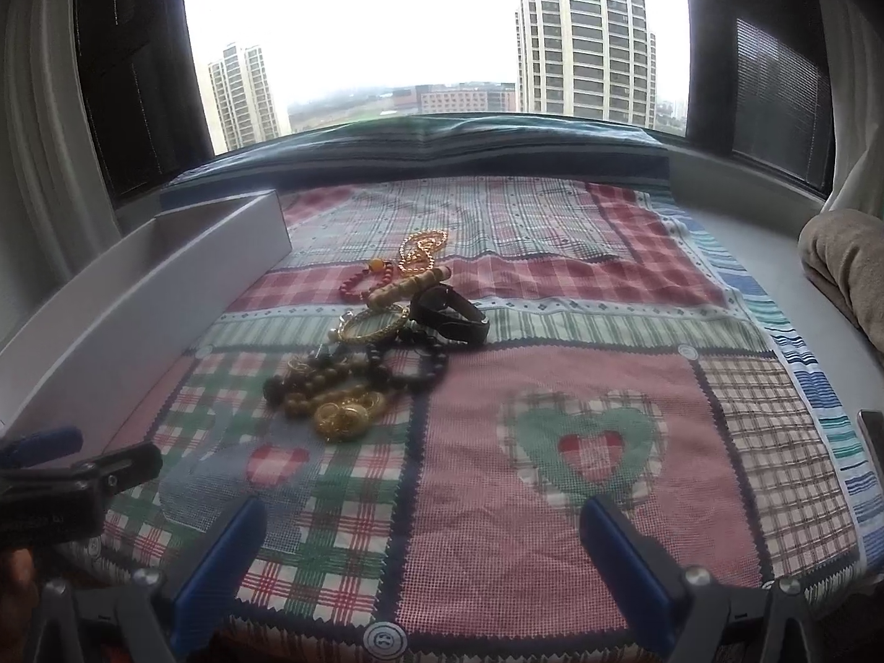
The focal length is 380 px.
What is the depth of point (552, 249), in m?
0.430
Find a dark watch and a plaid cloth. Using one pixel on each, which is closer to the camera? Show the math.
Dark watch: at (439, 307), depth ≈ 33.3 cm
Plaid cloth: at (436, 528), depth ≈ 20.8 cm
Depths: 20.8 < 33.3
Closer to the camera: plaid cloth
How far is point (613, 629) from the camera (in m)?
0.150
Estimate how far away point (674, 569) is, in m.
0.065
